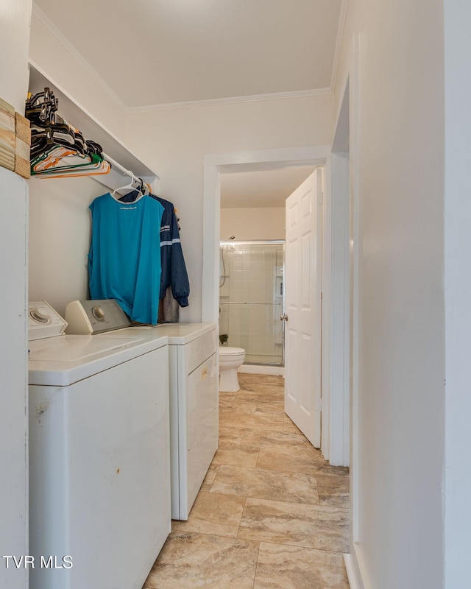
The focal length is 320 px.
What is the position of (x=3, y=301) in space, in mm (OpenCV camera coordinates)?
(-444, 13, 615)

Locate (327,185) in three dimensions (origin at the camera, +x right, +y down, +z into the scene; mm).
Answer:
(618, -731, 2150)

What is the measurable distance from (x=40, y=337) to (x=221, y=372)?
2533 millimetres

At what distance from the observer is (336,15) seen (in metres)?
1.59

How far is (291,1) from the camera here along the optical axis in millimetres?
1528

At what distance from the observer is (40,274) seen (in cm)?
162

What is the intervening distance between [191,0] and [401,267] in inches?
64.8

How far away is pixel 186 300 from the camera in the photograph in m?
2.13

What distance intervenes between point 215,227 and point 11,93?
169cm

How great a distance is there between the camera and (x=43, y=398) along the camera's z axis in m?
0.77

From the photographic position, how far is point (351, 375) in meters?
1.28

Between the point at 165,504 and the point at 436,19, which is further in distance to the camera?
the point at 165,504

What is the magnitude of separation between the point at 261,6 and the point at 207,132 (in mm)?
876

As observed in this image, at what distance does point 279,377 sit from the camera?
438cm

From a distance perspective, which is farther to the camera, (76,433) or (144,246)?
(144,246)

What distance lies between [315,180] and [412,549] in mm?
2176

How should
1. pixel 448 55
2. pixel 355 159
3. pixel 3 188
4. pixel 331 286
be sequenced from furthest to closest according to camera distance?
pixel 331 286 → pixel 355 159 → pixel 3 188 → pixel 448 55

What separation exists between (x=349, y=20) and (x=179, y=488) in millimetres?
2301

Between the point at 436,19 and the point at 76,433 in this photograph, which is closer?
the point at 436,19

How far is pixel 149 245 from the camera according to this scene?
1.92 metres

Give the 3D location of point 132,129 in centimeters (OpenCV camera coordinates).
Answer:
(-78, -125, 244)

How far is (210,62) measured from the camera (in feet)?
6.36

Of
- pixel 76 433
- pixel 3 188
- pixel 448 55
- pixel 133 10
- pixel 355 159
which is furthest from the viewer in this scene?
pixel 133 10
